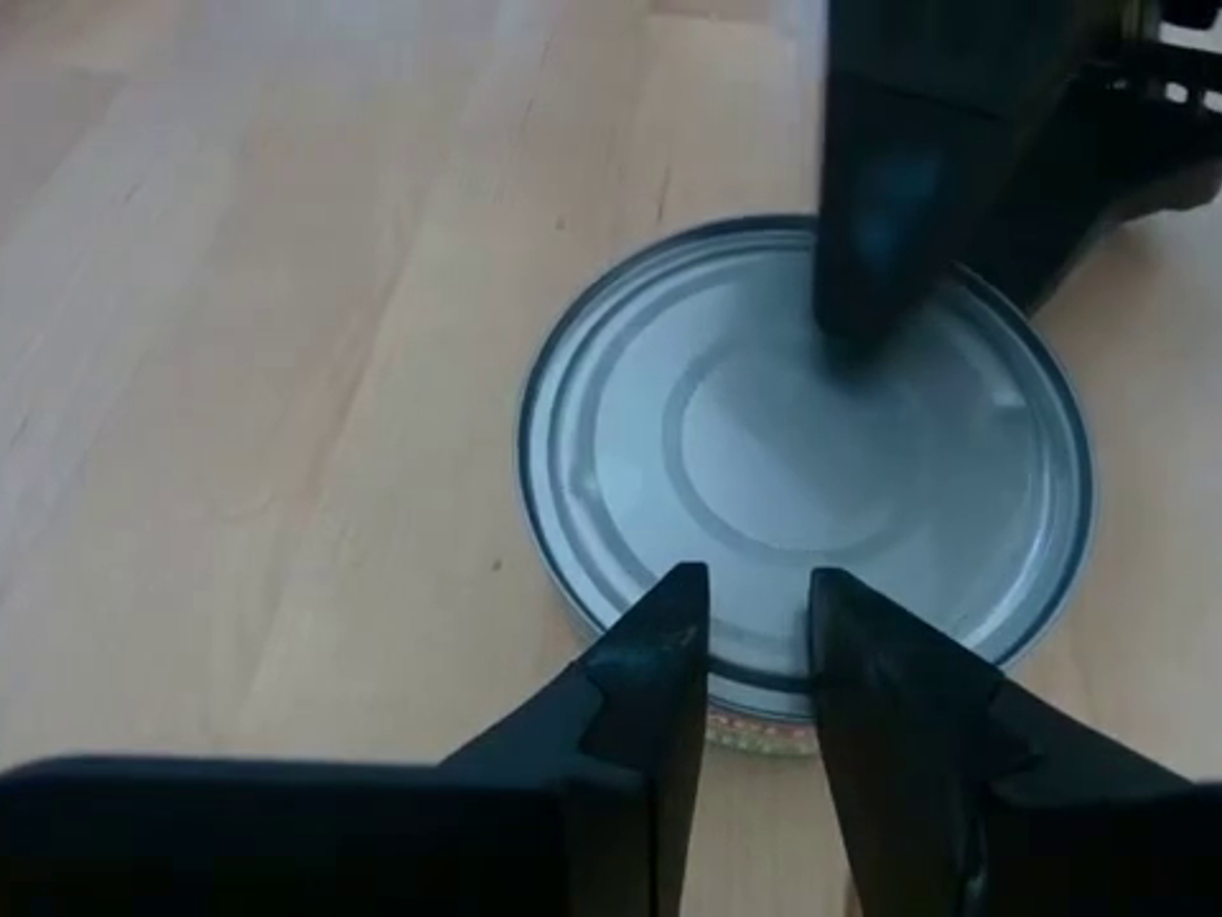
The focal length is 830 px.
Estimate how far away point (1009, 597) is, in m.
0.126
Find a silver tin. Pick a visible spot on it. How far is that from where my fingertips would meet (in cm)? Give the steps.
Where the fingertips would meet: at (745, 614), depth ≈ 11.0 cm
Silver tin: at (749, 457), depth ≈ 13.8 cm
Ahead = object depth - fingertip depth = 13.8 - 11.0 = 2.8 cm
Right of the fingertips ≈ 0.3 cm
Down from the fingertips ≈ -2.1 cm
Straight-line distance = sqrt(ahead^2 + right^2 + down^2) = sqrt(2.8^2 + 0.3^2 + (-2.1)^2) = 3.5 cm
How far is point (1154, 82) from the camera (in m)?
0.178
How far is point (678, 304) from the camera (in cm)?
15.0
